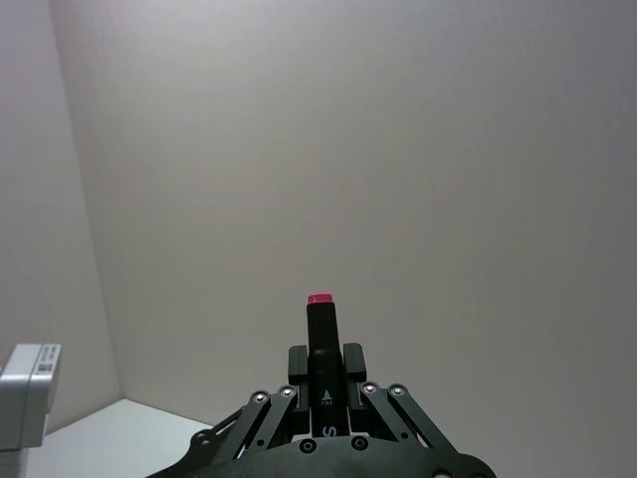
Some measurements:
How much further from the camera does the surface at (x=66, y=218) appear to be than the surface at (x=448, y=270)?
(a) 0.381 meters (b) 0.630 meters
(a) 0.381 meters
The surface at (x=301, y=332) is how far from the camera?
(a) 1.041 meters (b) 0.539 meters
(b) 0.539 meters
Let me know the depth of the surface at (x=532, y=128).
(a) 0.342 meters (b) 0.590 meters (c) 0.198 meters (d) 1.019 meters
(a) 0.342 meters
Is the surface at (x=279, y=89) in excess of 0.3 meters from the lens?
(a) No (b) Yes
(b) Yes
